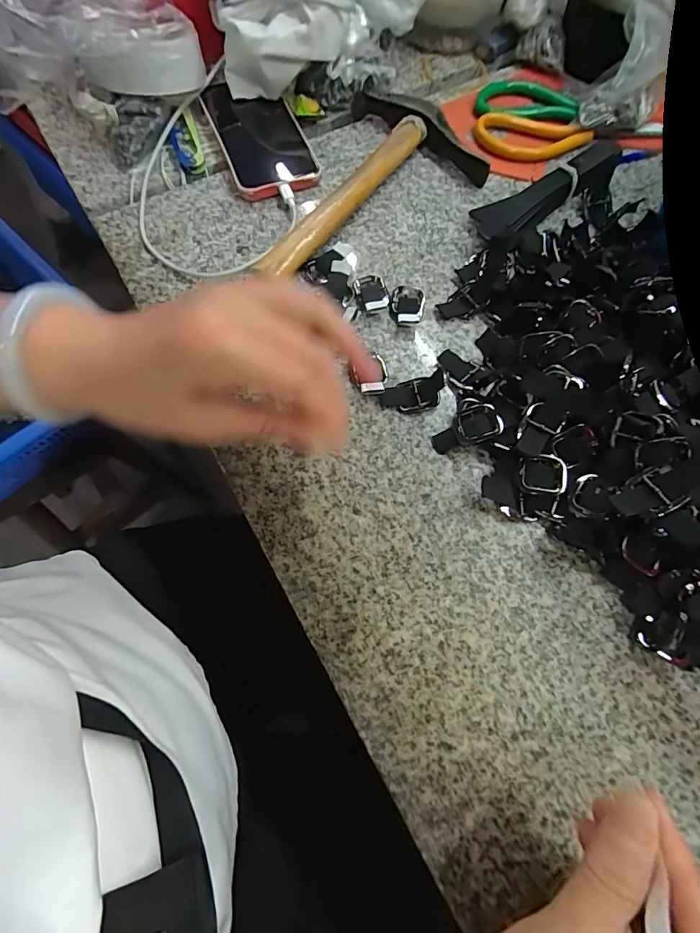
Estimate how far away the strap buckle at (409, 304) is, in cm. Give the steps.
Edges: (407, 286), (407, 327)
Physical span ~ 3.1 cm
Span in pixels = 327 - 286 = 41 px
Focal length ~ 430 px
Distance from the camera = focal length * physical span / span in pixels = 430 * 3.1 / 41 = 32.5 cm
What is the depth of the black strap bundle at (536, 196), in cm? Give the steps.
Edges: (477, 232), (621, 152)
Physical span ~ 13.9 cm
Span in pixels = sqrt((621 - 477)**2 + (232 - 152)**2) = 165 px
Distance from the camera = focal length * physical span / span in pixels = 430 * 13.9 / 165 = 36.2 cm
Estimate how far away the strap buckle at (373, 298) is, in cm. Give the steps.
Edges: (364, 276), (378, 313)
Physical span ~ 3.1 cm
Span in pixels = sqrt((378 - 364)**2 + (313 - 276)**2) = 40 px
Distance from the camera = focal length * physical span / span in pixels = 430 * 3.1 / 40 = 33.3 cm
